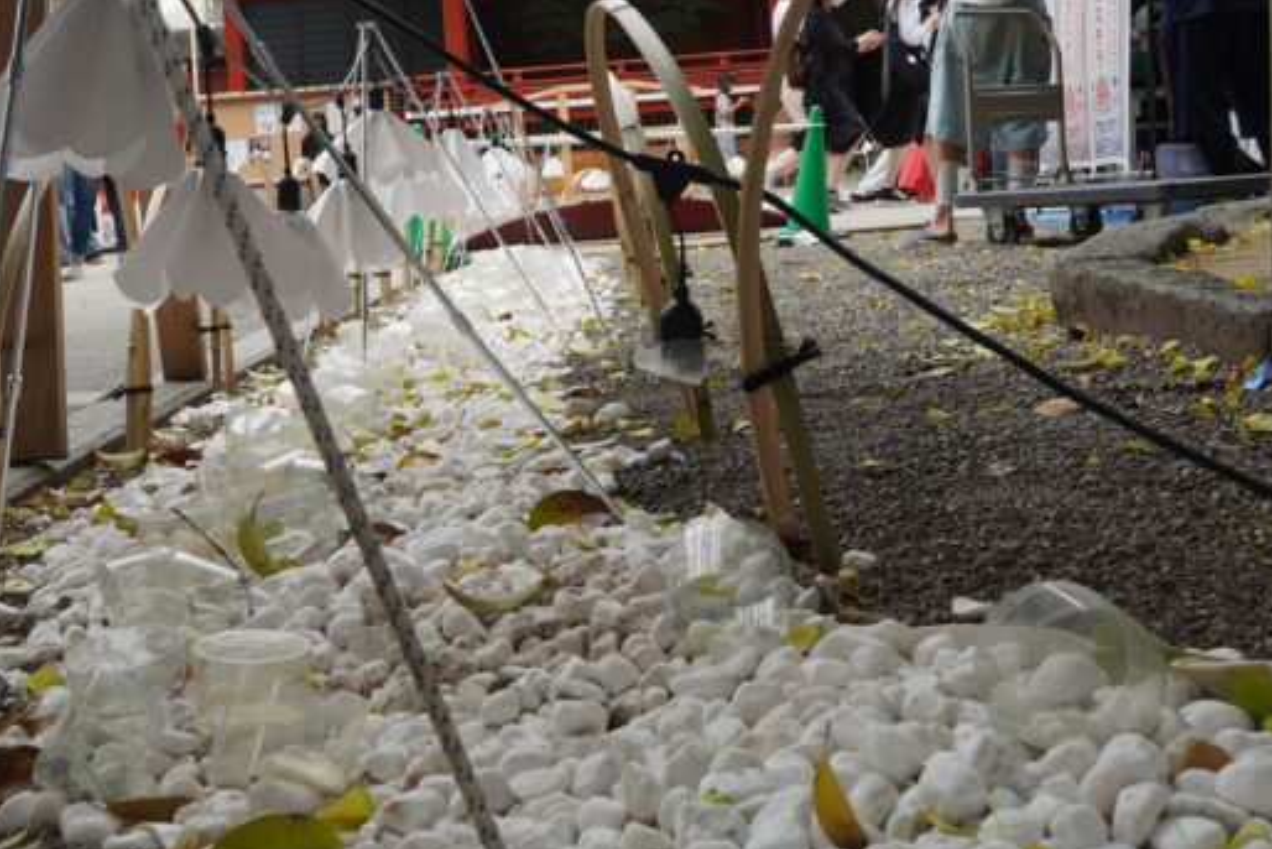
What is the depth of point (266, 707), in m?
1.482
